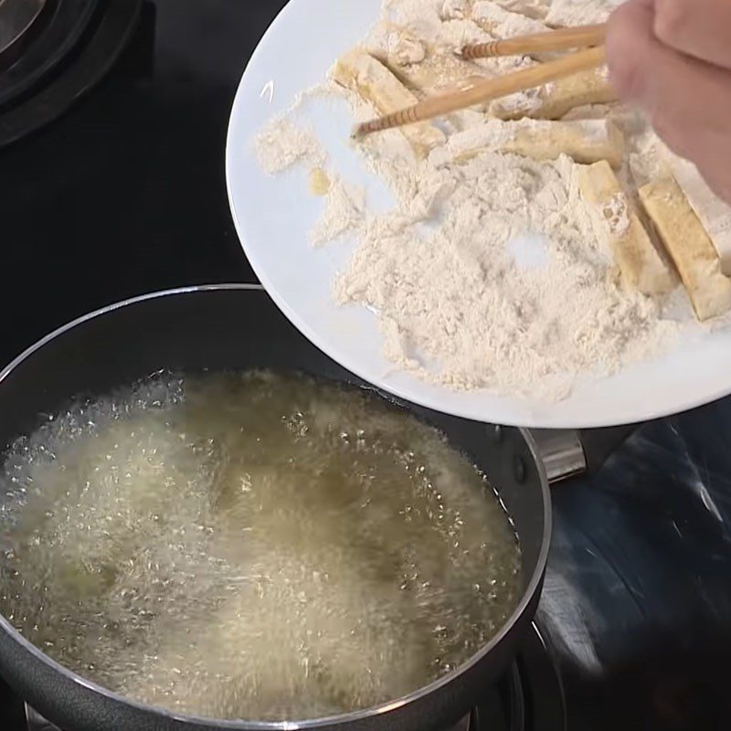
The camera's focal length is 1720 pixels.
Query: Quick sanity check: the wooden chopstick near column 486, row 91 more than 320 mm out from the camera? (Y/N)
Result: Y
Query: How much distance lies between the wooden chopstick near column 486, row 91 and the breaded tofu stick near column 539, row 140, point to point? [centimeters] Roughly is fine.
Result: About 5 cm.
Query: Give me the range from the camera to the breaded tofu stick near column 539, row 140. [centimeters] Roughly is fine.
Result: About 78 cm.
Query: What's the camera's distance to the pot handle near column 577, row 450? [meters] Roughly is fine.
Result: 0.82 m or so.
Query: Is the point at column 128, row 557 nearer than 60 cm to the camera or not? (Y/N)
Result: N
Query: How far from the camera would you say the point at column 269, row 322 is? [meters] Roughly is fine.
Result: 0.83 m from the camera.
